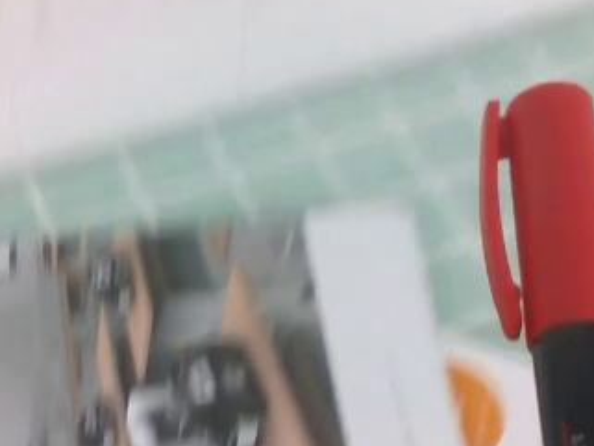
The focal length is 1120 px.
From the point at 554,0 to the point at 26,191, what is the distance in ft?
0.998

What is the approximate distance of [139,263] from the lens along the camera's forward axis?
0.525 meters

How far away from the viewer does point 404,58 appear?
622 mm

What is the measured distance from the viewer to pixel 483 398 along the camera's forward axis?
50.2 centimetres

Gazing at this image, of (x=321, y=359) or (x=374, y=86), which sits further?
(x=374, y=86)

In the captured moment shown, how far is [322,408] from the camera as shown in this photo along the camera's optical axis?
481 millimetres

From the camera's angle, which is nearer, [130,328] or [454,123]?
[130,328]

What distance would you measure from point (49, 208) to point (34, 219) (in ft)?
0.033

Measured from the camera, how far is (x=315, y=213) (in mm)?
561

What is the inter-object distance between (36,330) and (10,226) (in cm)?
7.2

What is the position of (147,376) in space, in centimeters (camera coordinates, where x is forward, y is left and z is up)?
(48.2, 6.5, -6.7)

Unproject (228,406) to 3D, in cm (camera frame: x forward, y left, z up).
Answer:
(47.6, 2.9, -7.9)

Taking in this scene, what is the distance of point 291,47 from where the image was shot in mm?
572

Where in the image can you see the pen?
(557, 274)

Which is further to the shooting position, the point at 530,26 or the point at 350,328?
the point at 530,26

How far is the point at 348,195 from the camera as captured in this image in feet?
1.906

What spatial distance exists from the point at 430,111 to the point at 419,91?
0.051ft

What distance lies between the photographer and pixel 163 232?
1.779 feet
